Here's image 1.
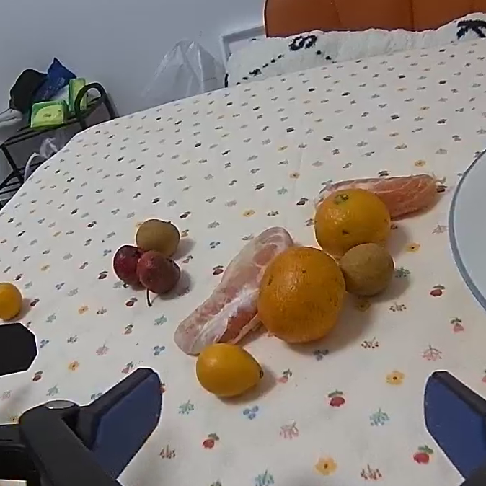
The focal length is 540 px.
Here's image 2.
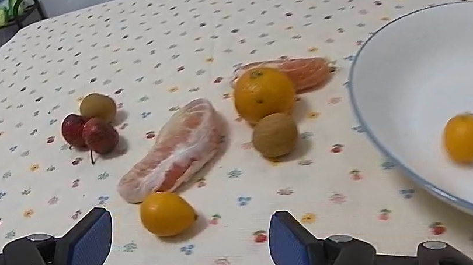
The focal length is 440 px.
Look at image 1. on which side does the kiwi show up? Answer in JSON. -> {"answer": "right"}
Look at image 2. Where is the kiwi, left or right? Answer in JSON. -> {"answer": "left"}
